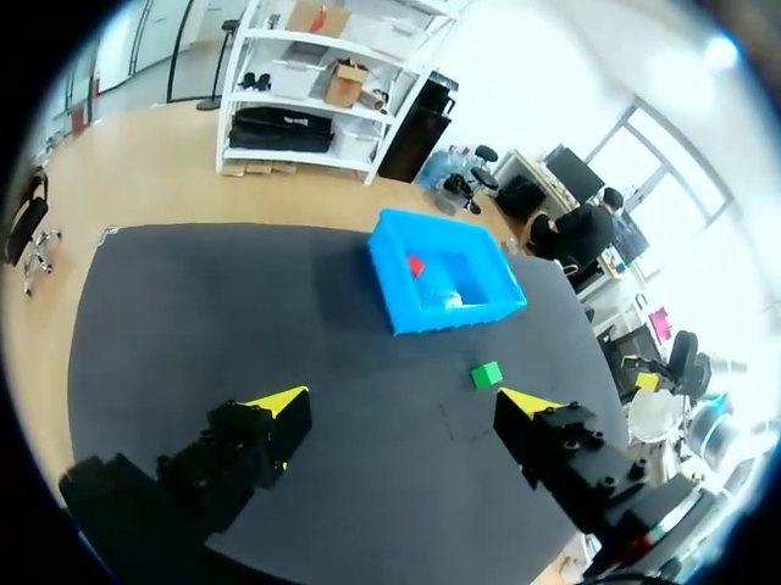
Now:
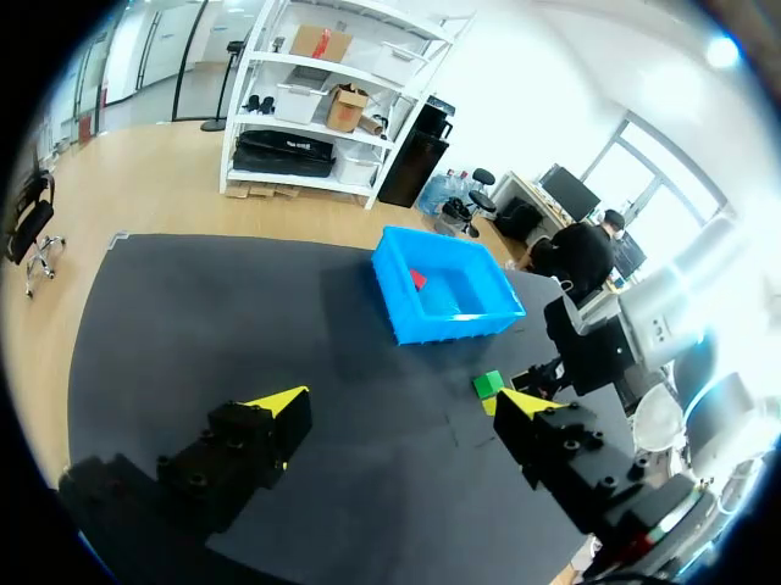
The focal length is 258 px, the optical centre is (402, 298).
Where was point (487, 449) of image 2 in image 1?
[483, 442]
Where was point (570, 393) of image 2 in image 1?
[568, 383]
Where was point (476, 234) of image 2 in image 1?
[477, 211]
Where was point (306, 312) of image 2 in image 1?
[300, 303]
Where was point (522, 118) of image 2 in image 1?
[528, 97]
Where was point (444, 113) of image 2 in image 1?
[447, 89]
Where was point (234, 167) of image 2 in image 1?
[231, 145]
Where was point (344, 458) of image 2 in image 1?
[340, 454]
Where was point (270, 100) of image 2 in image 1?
[266, 77]
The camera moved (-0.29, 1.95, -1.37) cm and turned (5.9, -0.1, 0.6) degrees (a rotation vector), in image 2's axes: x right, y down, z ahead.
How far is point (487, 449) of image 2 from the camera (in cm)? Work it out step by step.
Same point in image 1: (483, 442)
Lens distortion: too large to triangulate
Depth by eye ≈ 29.2 cm
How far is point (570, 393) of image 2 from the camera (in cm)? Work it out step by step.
Same point in image 1: (568, 383)
Lens distortion: too large to triangulate
Depth by eye ≈ 45.0 cm
